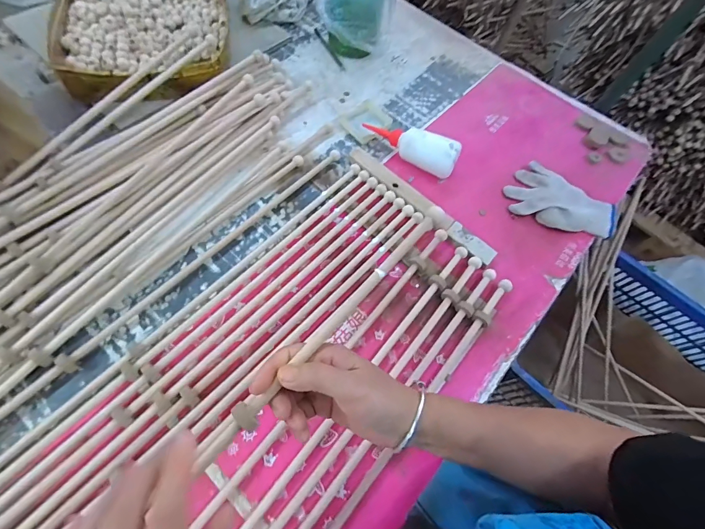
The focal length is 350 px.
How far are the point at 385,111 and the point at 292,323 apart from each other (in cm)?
44.6

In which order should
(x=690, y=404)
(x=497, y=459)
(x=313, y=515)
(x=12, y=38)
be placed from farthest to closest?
(x=690, y=404)
(x=12, y=38)
(x=313, y=515)
(x=497, y=459)

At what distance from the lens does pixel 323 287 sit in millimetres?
501

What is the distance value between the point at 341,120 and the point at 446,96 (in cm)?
23.2

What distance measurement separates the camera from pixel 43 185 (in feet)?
1.51

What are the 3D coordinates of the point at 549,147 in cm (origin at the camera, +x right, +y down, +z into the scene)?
(38.8, -23.0, 68.9)

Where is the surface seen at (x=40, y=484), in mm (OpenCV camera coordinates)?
(-327, 231, 367)

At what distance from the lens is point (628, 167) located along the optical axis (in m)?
0.64

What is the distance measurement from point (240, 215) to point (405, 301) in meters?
0.29

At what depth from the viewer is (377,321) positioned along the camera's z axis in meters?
0.49

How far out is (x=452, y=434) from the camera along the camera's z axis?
301 millimetres

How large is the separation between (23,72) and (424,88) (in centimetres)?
73.8

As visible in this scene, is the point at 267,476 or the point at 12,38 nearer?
the point at 267,476

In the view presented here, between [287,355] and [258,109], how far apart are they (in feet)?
1.47

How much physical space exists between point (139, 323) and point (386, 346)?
0.33m

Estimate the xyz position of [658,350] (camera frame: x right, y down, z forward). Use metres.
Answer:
(0.812, 0.229, 0.928)

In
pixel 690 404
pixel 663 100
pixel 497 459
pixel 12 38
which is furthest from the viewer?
pixel 663 100

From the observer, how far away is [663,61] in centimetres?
103.7

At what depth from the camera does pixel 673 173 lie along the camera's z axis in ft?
3.94

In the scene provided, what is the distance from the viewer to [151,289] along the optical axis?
481 millimetres

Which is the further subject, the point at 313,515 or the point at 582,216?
the point at 582,216

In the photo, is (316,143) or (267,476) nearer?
(267,476)

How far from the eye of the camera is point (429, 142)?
0.57 m
